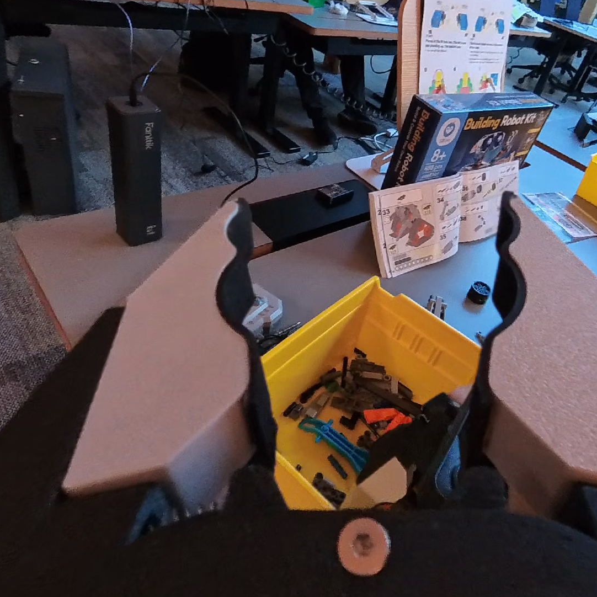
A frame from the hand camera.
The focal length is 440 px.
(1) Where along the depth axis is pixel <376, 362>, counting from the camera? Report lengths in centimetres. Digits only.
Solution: 51.0
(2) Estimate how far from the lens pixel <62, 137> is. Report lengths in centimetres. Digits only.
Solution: 154.1
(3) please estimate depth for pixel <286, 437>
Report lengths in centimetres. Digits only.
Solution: 44.6
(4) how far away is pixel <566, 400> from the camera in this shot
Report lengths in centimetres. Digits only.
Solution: 6.6
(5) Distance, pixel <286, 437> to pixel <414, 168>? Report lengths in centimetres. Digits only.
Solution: 39.9
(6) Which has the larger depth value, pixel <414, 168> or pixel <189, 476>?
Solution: pixel <414, 168>
